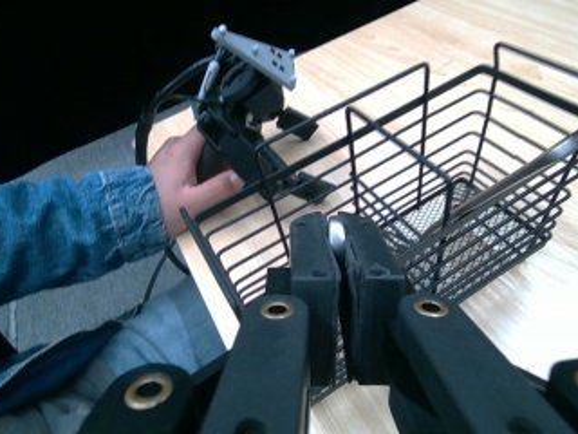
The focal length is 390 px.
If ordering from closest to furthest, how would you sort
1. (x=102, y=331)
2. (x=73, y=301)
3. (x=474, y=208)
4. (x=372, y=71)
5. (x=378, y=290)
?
(x=378, y=290) < (x=474, y=208) < (x=102, y=331) < (x=372, y=71) < (x=73, y=301)

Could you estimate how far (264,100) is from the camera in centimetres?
31.0

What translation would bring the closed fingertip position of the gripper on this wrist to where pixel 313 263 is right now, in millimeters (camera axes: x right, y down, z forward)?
(-6, 3, -31)

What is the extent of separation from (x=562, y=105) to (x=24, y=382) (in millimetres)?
398

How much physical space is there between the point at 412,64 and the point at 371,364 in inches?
18.46

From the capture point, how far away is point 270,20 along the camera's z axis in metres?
1.383

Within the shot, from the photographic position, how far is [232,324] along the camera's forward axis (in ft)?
0.986

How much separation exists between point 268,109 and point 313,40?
52.06 inches

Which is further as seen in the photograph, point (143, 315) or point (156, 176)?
point (143, 315)

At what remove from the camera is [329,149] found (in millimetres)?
217

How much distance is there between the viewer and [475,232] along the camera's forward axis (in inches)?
11.72

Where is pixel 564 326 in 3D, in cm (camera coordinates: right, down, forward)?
(18.1, 7.2, 25.2)

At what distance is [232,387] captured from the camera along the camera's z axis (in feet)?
0.170

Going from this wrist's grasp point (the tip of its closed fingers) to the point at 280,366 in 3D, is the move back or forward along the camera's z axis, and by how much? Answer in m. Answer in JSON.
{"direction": "back", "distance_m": 0.056}

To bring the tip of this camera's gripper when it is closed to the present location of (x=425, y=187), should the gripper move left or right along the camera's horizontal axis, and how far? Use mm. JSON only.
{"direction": "right", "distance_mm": 111}

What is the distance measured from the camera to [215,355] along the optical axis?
358 mm

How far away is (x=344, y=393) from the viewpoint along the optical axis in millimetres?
253

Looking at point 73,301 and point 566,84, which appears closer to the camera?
point 566,84

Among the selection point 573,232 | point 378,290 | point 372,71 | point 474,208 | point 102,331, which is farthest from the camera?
point 372,71

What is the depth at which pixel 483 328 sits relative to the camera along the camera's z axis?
0.857 feet

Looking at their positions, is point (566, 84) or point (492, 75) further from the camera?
point (566, 84)

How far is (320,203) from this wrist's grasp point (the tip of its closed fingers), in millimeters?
262

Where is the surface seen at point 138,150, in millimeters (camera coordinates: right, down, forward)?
(-142, -62, 372)

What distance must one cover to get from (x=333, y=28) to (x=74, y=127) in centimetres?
101.5

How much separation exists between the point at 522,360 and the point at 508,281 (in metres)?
0.057

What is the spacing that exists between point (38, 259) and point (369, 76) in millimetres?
395

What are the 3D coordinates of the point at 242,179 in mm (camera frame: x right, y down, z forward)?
(-38, -31, 325)
